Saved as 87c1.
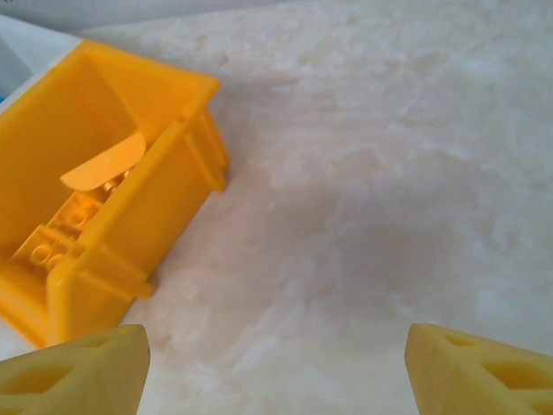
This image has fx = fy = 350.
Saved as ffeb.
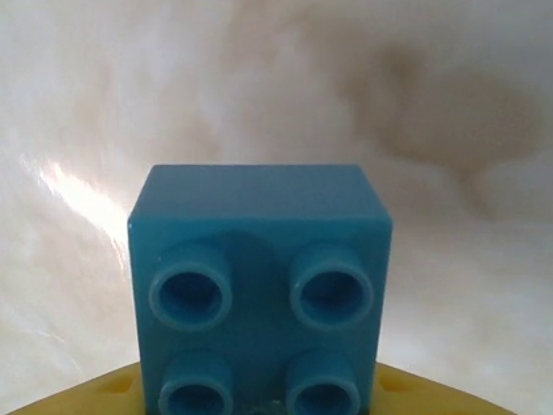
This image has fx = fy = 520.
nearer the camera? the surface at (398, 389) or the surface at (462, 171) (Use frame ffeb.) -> The surface at (398, 389).
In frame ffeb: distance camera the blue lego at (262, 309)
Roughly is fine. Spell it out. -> Sixty-one millimetres.
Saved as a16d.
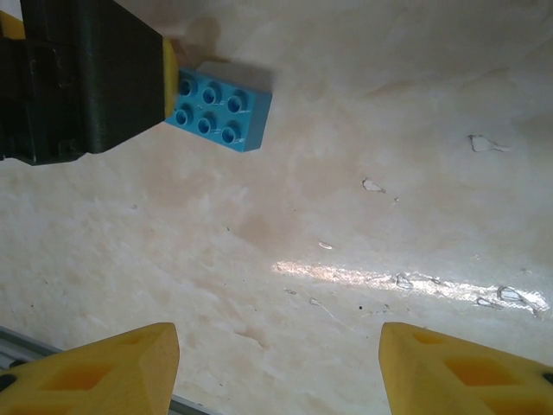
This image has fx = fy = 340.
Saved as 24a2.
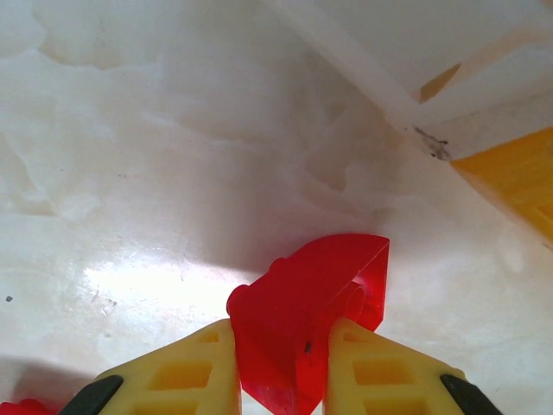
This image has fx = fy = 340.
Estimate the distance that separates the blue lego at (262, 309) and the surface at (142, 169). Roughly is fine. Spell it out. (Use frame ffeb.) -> Seventy-six millimetres.
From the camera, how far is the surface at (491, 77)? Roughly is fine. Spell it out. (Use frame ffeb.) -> One hundred twelve millimetres.
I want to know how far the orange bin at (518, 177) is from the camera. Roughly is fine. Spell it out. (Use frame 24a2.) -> Sixty-four millimetres.
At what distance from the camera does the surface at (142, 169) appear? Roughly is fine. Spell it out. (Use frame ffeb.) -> One hundred twenty-seven millimetres.
